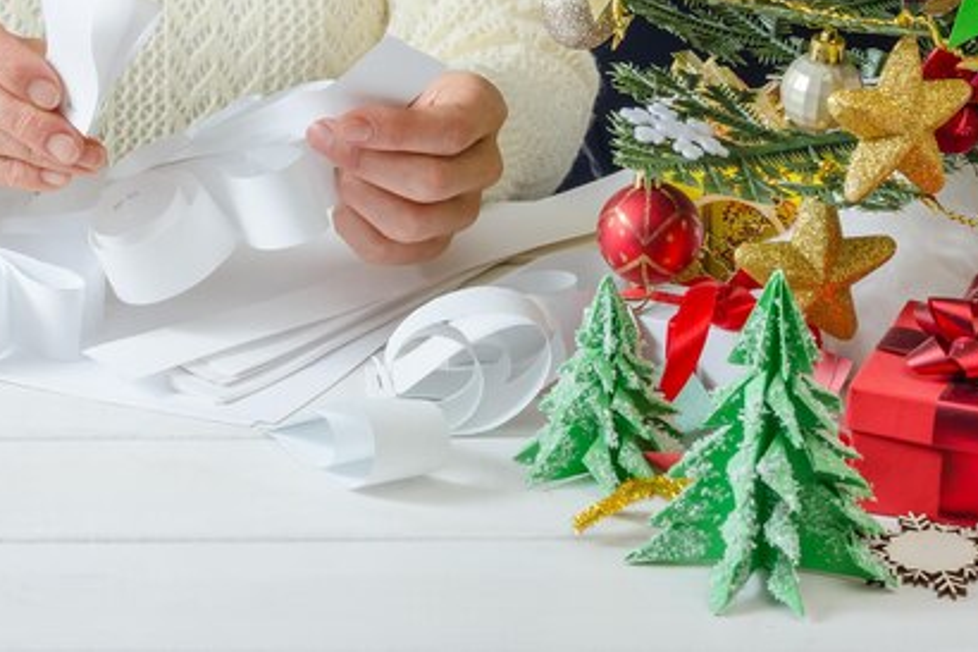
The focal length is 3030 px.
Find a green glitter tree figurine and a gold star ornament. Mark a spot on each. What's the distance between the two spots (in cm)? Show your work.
Green glitter tree figurine: at (769, 474), depth ~ 125.8 cm
Gold star ornament: at (898, 125), depth ~ 134.2 cm
Difference in the image plane ~ 16.1 cm
Depth difference = 134.2 - 125.8 = 8.4 cm
Distance = sqrt(difference in the image plane**2 + depth difference**2) = sqrt(16.1**2 + 8.4**2) = 18.2 cm
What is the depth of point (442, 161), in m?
1.616
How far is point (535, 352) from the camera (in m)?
1.472
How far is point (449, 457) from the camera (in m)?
1.393
